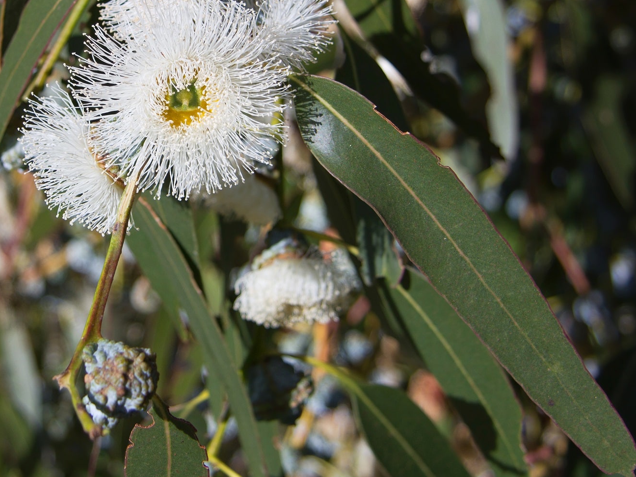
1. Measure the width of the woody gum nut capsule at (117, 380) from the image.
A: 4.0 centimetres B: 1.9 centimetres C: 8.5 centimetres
B
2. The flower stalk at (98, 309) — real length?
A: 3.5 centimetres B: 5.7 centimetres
B
